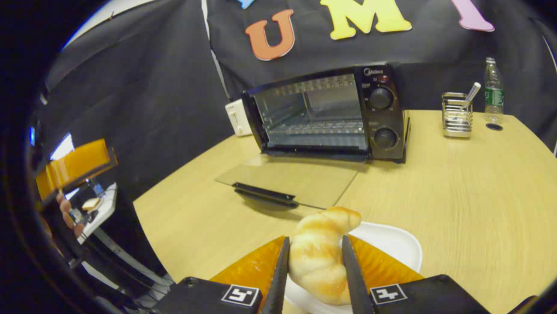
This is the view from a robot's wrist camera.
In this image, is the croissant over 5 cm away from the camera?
Yep
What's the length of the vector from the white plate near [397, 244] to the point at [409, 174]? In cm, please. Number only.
15.6
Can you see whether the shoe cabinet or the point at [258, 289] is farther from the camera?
No shoe cabinet in view
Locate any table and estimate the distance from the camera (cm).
[470, 202], 15.3 cm
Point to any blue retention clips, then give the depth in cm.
Not in view
